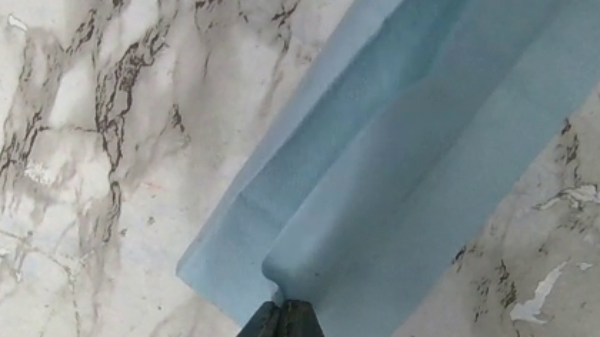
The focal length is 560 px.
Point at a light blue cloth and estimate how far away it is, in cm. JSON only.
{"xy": [500, 4], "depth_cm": 13.1}
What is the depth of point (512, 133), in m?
0.14
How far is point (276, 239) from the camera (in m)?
0.16
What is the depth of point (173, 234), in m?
0.17
